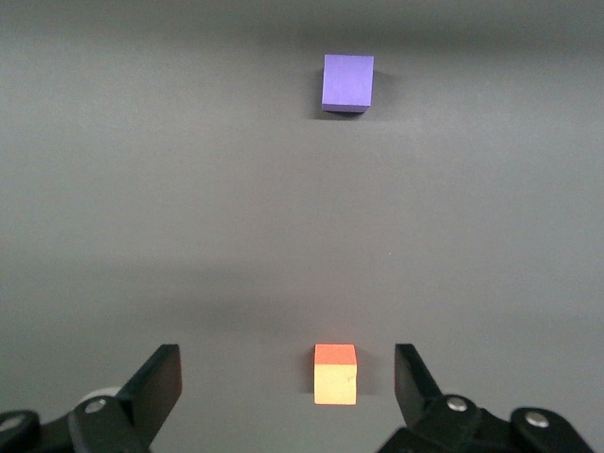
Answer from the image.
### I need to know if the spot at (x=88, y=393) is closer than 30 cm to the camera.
no

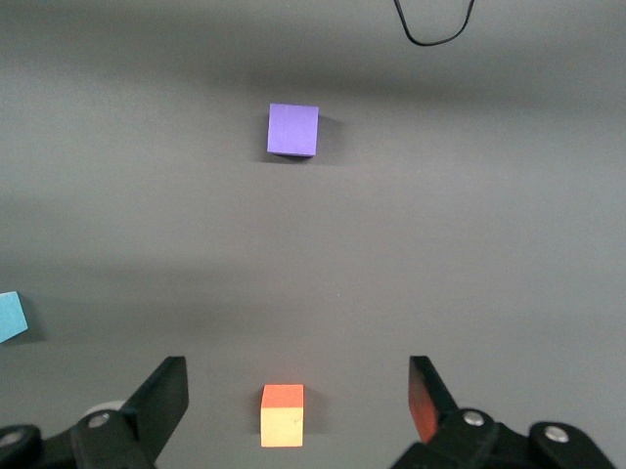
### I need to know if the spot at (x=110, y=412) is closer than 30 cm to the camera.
yes

